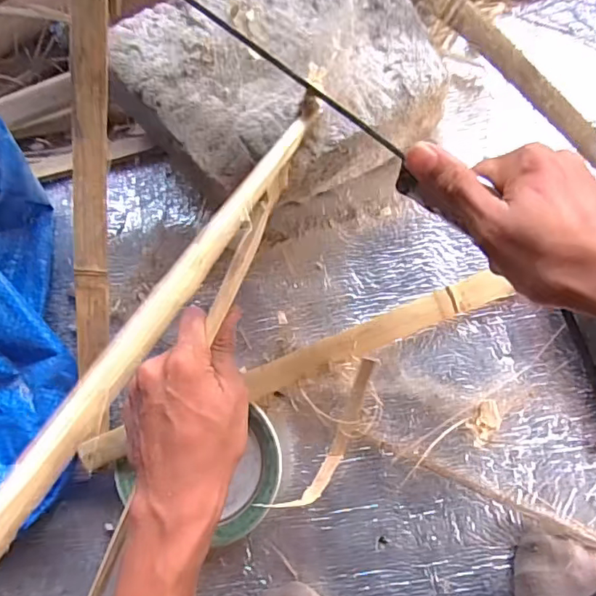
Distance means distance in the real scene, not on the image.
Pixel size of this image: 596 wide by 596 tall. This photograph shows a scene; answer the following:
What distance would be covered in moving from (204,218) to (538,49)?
31.0 centimetres

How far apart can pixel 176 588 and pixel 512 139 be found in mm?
403

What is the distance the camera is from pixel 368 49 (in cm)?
37.4

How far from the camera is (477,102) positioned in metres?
0.441

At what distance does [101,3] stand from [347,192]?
207 mm

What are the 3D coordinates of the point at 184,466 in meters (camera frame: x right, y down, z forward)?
(-0.071, 0.107, 0.333)

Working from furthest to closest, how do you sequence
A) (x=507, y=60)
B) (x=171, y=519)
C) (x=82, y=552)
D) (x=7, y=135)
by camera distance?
(x=82, y=552)
(x=7, y=135)
(x=507, y=60)
(x=171, y=519)

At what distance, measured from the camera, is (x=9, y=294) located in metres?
0.419

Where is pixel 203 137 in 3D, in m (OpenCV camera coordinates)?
(-0.063, -0.108, 0.377)

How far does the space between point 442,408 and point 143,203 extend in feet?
0.997

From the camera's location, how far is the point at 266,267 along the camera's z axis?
443 millimetres

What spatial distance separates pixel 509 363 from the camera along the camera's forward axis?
16.07 inches

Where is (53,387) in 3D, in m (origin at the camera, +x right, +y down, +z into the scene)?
(-0.188, 0.070, 0.423)

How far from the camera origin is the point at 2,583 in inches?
17.89

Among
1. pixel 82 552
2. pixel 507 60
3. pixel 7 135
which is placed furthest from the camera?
pixel 82 552

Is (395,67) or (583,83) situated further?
(583,83)

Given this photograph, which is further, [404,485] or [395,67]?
[404,485]

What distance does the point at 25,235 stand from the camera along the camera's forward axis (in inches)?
18.36

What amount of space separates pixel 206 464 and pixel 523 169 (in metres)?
0.256

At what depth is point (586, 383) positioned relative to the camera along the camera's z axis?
0.397 m

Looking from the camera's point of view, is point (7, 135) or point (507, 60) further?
point (7, 135)

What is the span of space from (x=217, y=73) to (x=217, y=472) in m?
0.267

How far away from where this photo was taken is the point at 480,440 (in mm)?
404
